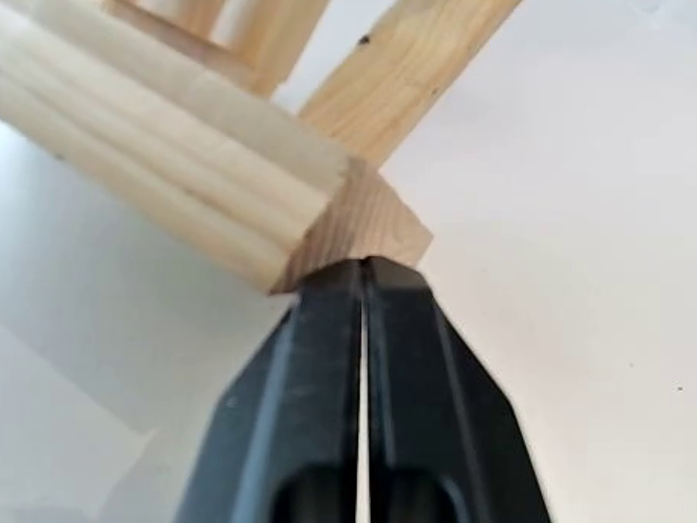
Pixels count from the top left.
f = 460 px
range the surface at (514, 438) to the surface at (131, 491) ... 12 cm
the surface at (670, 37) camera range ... 37 cm
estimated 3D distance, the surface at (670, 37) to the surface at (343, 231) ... 42 cm
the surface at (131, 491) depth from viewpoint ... 14 cm
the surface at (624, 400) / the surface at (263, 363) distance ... 16 cm
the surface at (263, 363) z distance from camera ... 7 cm
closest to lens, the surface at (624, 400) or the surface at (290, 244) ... the surface at (290, 244)
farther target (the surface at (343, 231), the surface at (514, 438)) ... the surface at (343, 231)
